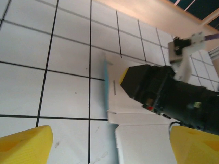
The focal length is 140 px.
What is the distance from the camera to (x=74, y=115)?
28.0 centimetres

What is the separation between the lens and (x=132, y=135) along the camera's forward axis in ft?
1.063

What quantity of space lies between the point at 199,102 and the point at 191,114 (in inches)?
0.69

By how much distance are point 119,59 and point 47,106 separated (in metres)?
0.238

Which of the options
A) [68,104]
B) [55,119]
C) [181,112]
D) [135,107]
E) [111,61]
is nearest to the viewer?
[181,112]

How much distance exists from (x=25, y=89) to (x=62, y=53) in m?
0.118

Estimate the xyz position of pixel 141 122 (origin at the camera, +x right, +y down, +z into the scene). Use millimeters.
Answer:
(86, 105, 352)

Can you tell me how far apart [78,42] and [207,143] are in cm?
34.8

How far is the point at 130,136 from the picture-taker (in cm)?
32.0

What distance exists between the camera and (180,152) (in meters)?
0.081

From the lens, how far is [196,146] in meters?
0.067

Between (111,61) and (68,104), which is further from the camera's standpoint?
(111,61)

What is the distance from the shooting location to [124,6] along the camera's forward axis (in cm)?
48.6

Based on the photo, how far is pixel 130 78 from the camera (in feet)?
0.714

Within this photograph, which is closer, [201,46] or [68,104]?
[201,46]

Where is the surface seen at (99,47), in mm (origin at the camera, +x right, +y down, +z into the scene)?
(-26, -101, 388)

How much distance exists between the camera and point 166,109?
19.1 centimetres
